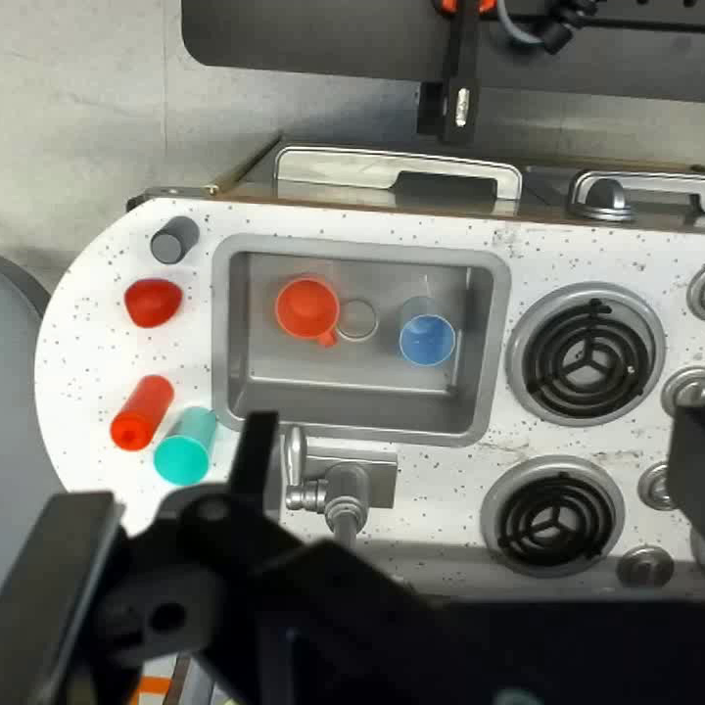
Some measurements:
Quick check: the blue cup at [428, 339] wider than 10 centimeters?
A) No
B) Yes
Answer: A
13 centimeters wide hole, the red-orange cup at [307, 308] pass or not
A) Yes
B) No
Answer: A
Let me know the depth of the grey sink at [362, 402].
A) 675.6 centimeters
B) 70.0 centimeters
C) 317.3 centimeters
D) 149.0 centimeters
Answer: B
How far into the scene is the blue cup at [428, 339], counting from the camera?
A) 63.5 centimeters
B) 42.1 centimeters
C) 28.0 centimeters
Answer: A
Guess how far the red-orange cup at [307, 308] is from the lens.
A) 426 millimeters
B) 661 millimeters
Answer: B
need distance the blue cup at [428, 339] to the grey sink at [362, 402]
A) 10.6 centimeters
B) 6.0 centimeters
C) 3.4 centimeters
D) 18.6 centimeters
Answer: A
